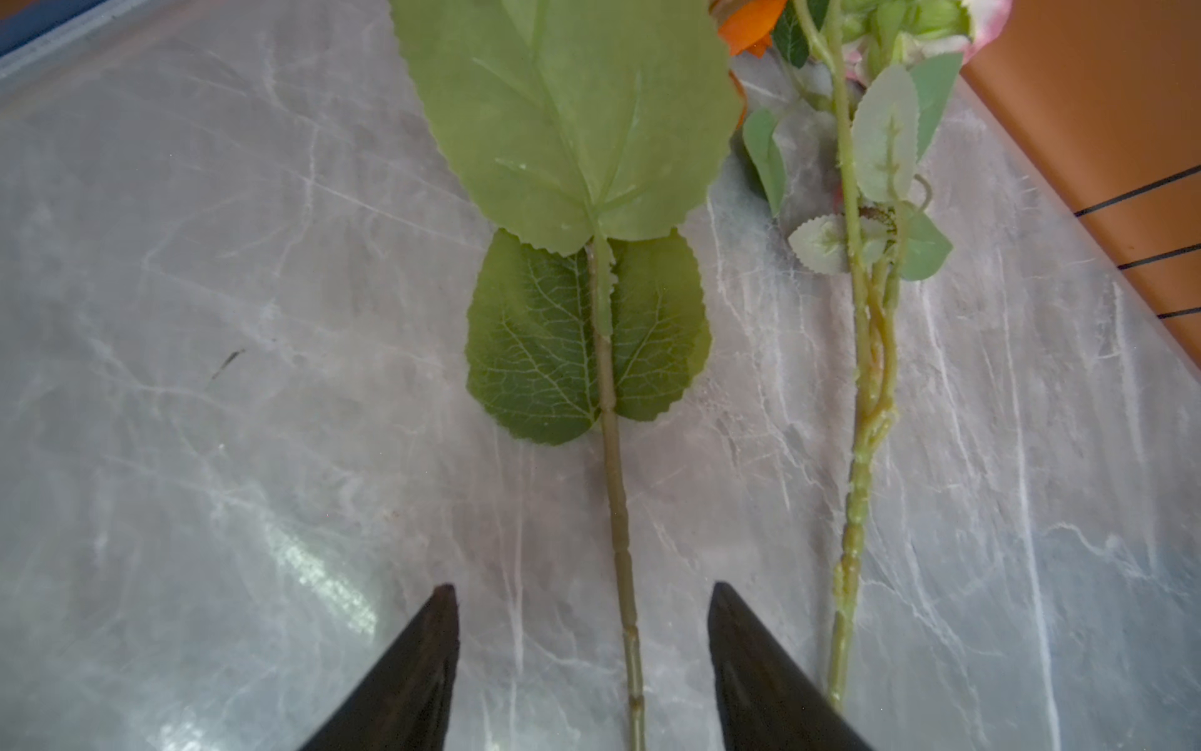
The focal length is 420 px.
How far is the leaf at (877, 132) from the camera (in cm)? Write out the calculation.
Physical size ≈ 1.9 cm
Edges: (852, 132), (915, 134)
Size in pixels = √((915 - 852)² + (134 - 132)²) = 63 px
Depth = focal length × physical size / size in pixels = 420 × 1.9 / 63 = 12.7 cm
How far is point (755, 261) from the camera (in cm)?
15.3
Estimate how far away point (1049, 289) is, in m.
0.188
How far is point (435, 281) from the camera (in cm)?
12.6
